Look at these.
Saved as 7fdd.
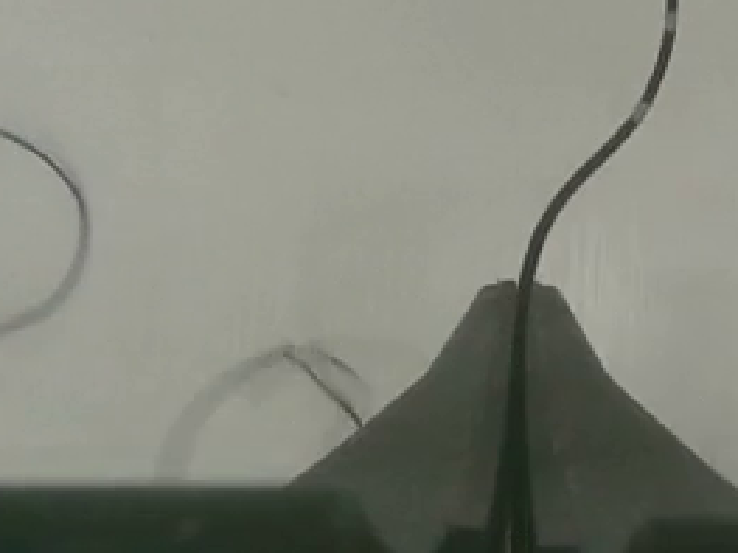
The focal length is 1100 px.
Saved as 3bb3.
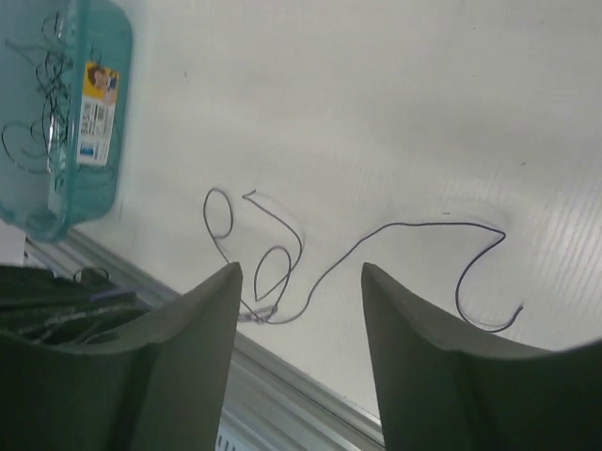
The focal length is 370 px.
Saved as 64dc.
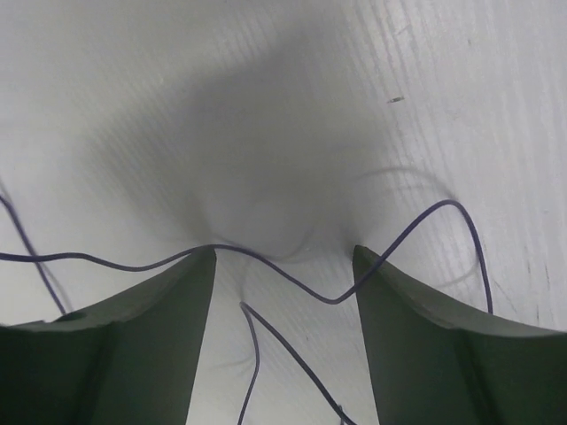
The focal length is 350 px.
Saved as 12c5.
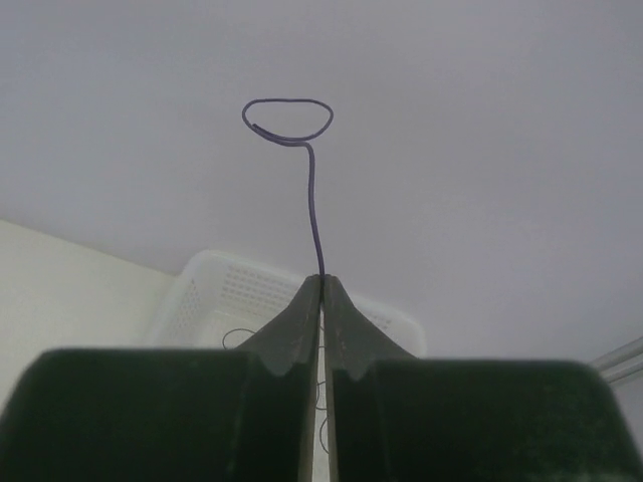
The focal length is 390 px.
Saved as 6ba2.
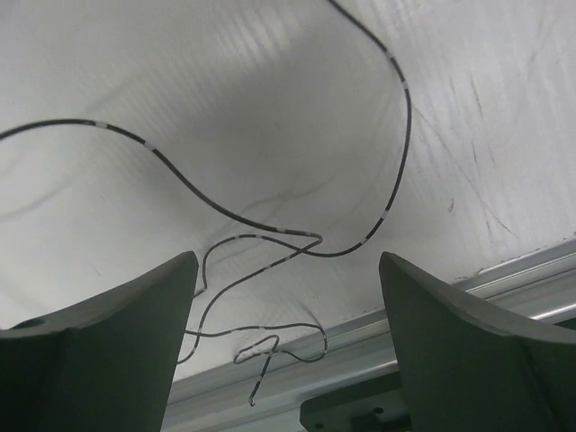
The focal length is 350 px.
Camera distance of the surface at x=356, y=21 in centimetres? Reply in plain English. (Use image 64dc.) The camera is 12.0 cm from the surface at x=356, y=21.
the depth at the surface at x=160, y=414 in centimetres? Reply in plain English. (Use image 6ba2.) Roughly 11.0 cm.
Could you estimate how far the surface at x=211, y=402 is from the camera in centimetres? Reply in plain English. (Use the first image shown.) Its depth is about 42.1 cm.
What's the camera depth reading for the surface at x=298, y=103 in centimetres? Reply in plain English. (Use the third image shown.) Estimated at 13.4 cm.
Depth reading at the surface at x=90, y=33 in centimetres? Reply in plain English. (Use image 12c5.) 36.4 cm.
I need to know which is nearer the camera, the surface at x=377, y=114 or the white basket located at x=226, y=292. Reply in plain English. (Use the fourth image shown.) The surface at x=377, y=114 is nearer.
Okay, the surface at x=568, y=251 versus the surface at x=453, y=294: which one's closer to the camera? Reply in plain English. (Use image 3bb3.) The surface at x=568, y=251 is closest.
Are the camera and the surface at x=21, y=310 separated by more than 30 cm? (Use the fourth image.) Yes.
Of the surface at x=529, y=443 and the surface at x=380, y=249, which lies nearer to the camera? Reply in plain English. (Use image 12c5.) the surface at x=529, y=443
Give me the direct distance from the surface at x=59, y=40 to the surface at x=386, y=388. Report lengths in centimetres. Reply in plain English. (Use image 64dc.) That's roughly 16.7 cm.
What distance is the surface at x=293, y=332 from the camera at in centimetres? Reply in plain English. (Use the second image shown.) The surface at x=293, y=332 sits about 39.7 cm away.
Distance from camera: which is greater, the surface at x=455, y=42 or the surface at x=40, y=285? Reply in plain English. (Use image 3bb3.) That would be the surface at x=455, y=42.
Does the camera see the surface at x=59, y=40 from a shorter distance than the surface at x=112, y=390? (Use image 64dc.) No.
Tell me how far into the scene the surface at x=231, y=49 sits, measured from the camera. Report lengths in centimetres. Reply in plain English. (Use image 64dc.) 12.7 cm from the camera.
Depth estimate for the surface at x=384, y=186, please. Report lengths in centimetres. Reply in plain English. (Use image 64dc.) It's roughly 14.5 cm from the lens.
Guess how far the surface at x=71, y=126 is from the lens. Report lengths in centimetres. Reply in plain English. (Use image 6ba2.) That's 15.1 cm.
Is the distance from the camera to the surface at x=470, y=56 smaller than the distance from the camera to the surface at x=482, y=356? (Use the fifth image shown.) No.
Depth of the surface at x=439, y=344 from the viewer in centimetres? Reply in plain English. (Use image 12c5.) I'd say 63.3 cm.
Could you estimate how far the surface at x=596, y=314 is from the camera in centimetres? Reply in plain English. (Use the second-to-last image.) 51.6 cm.
